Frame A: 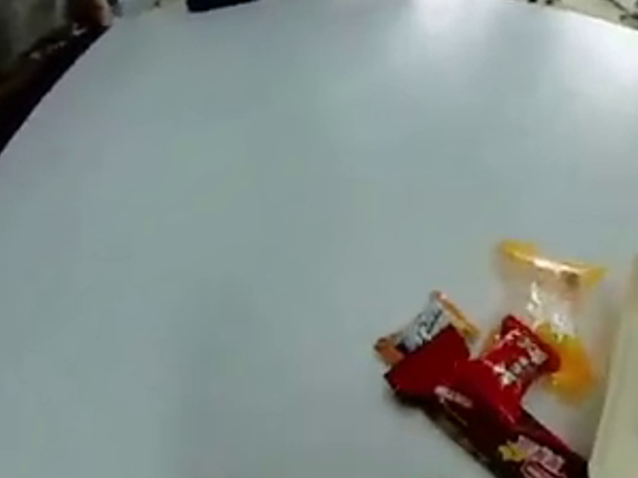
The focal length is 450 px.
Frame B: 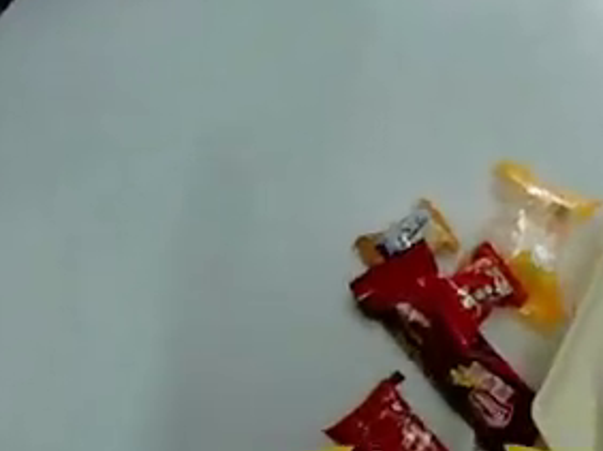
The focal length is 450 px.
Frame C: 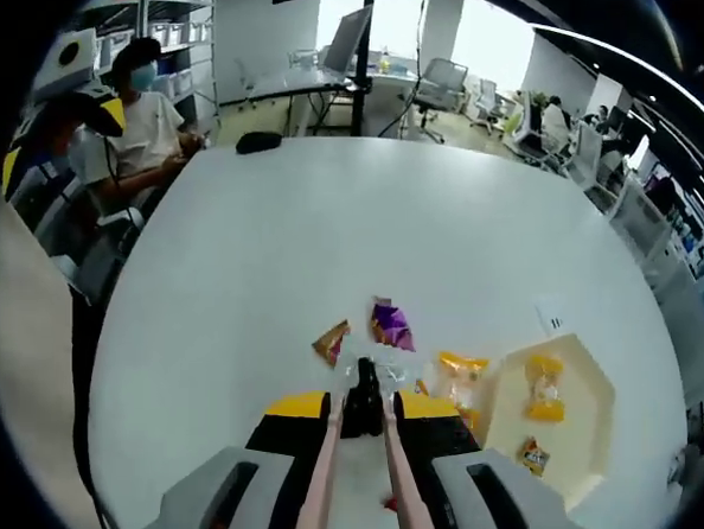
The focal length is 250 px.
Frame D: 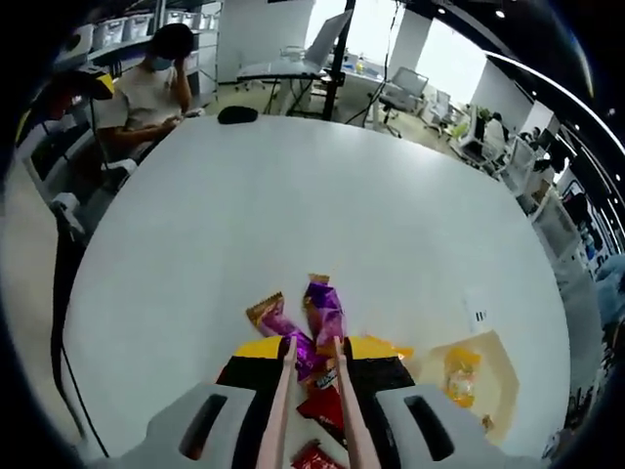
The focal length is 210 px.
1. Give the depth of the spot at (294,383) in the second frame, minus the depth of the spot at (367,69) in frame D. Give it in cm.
-138.5 centimetres
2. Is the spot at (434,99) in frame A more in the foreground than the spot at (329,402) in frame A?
no
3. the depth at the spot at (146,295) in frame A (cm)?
21.7 centimetres
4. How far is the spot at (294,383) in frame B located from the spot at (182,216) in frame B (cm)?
9.0 centimetres
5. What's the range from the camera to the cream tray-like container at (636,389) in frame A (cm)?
15.3 centimetres
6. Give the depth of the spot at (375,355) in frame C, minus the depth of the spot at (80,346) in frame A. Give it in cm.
-4.5 centimetres
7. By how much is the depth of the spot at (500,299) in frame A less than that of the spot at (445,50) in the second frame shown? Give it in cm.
5.8 centimetres
